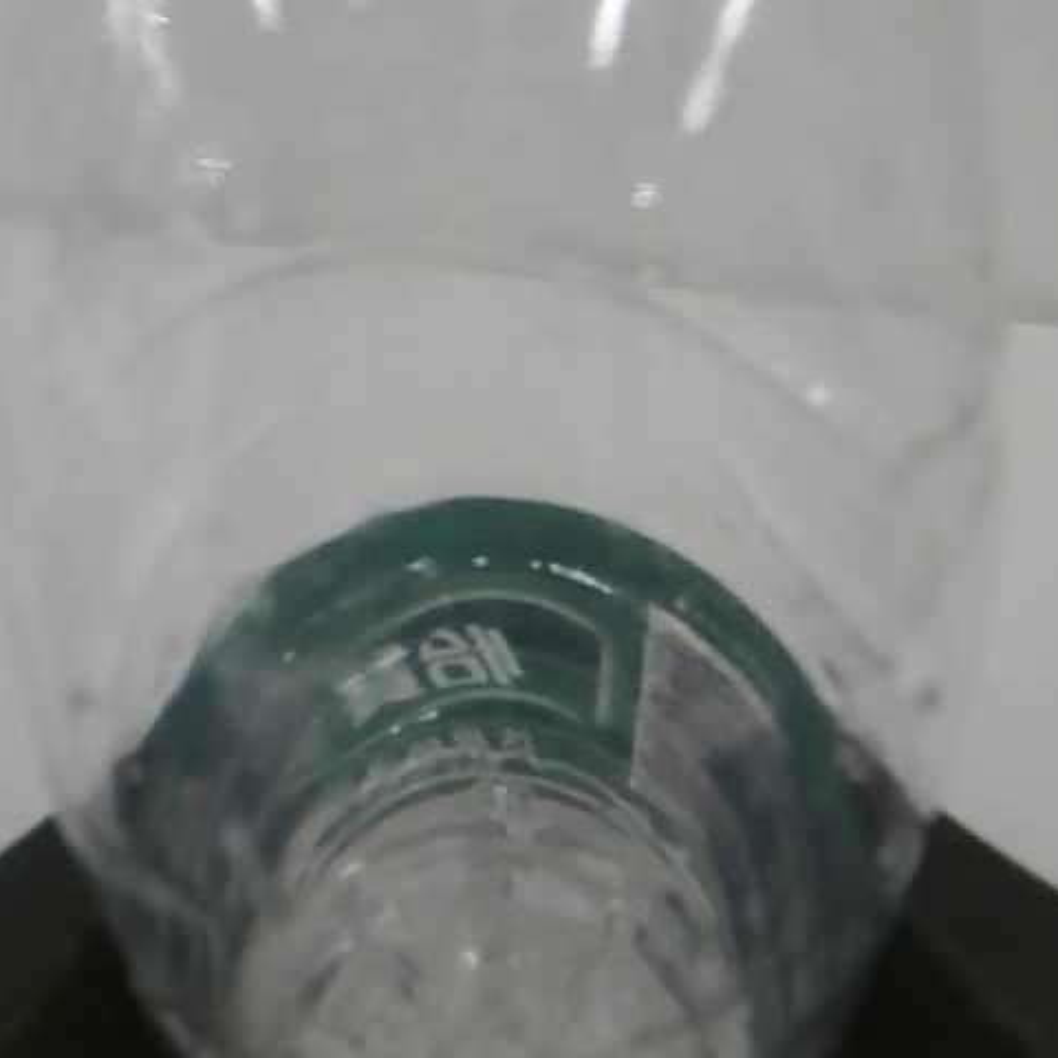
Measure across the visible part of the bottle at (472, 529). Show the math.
True span ≈ 23.4 cm
Opposite edges: (5, 529), (984, 529)
Span in pixels = 984 − 5 = 979 px
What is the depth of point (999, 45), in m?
0.33
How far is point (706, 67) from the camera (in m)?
0.34
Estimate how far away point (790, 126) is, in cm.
35.4
